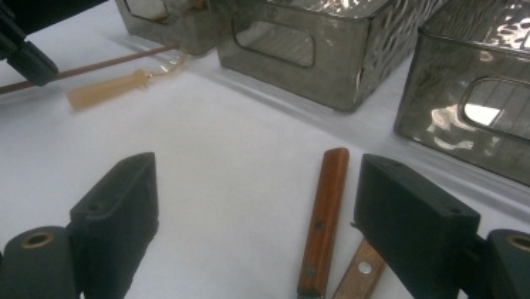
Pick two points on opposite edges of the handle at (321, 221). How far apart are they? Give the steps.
Physical size ≈ 1.3 cm
Edge pixels: (312, 219), (335, 224)
Apparent size = √((335 − 312)² + (224 − 219)²) = 24 px
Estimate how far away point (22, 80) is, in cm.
36.7
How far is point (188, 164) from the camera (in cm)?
23.3
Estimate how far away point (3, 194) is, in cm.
23.9
